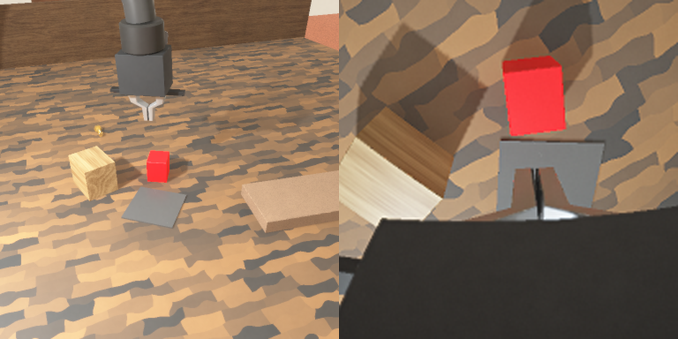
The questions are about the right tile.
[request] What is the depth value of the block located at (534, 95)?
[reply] 18.3 cm
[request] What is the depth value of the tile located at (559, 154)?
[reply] 24.9 cm
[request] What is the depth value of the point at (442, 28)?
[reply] 19.9 cm
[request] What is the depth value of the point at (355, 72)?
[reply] 21.2 cm
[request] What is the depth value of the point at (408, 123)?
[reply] 23.4 cm
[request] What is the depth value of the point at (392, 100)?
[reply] 22.4 cm
